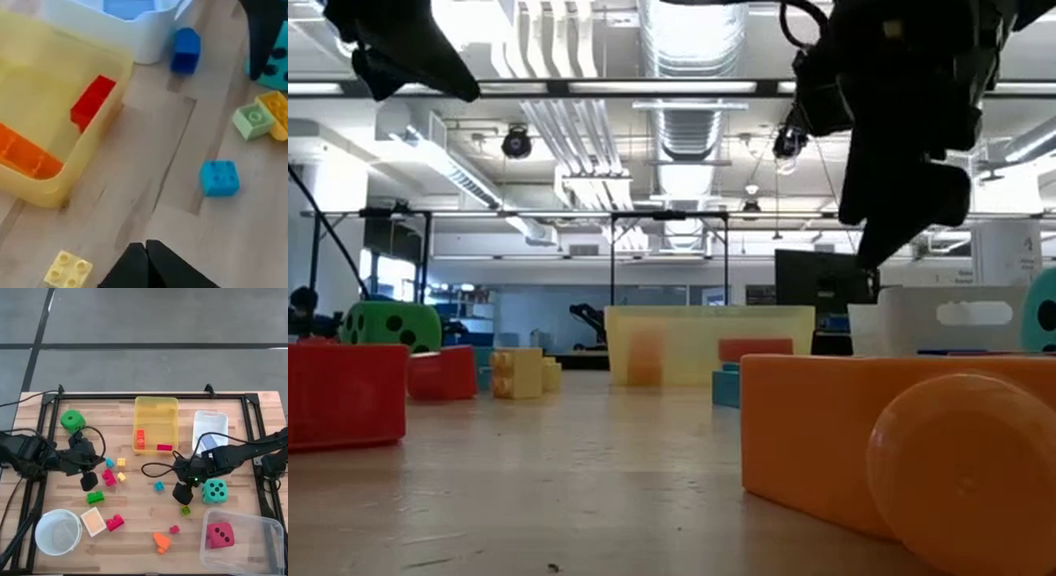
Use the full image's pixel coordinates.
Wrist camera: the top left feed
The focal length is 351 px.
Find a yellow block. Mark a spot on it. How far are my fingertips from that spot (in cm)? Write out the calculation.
Where the fingertips would meet: pixel (145, 255), depth ≈ 11.0 cm
Yellow block: pixel (69, 271), depth ≈ 30.0 cm
Ahead = object depth - fingertip depth = 30.0 - 11.0 = 19.0 cm
Right of the fingertips ≈ -4.7 cm
Down from the fingertips ≈ 4.7 cm
Straight-line distance = sqrt(ahead^2 + right^2 + down^2) = sqrt(19.0^2 + (-4.7)^2 + 4.7^2) = 20.1 cm
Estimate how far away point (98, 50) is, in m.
0.392
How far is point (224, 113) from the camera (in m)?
0.423
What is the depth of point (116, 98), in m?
0.372
